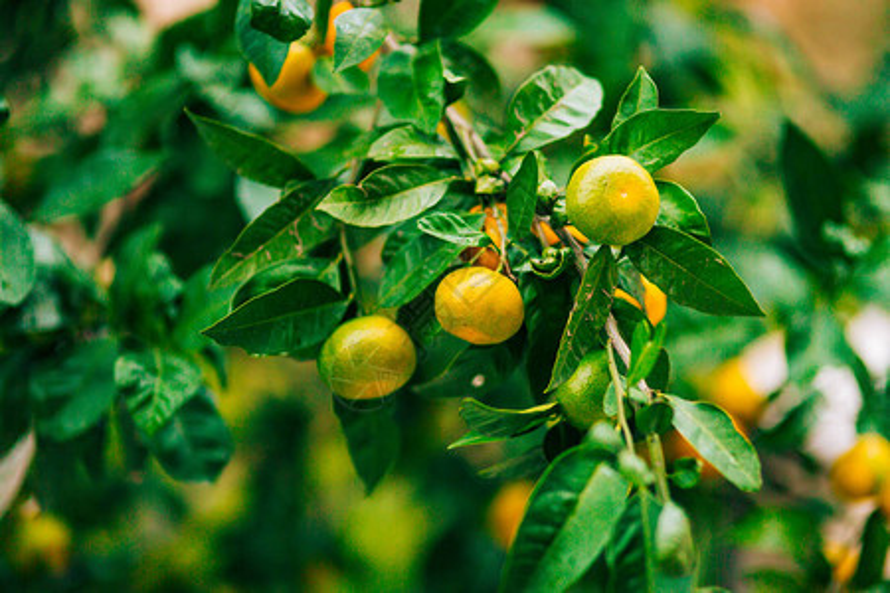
the ripe yellow orange at pixel x=366, y=358 depth value - 0.397 metres
camera depth of the glossy green leaf at pixel x=283, y=319 - 0.405 metres
the stem attached to fruit at pixel x=608, y=325 z distance from camera - 0.384 metres
pixel x=418, y=327 vs pixel x=592, y=453 farther - pixel x=418, y=327
spatial distance the stem attached to fruit at pixel x=608, y=325 the glossy green leaf at pixel x=283, y=319 - 0.131 metres
pixel x=663, y=255 depth - 0.378 metres
line length the ripe yellow orange at pixel x=366, y=358 to pixel x=418, y=327 - 0.030 metres
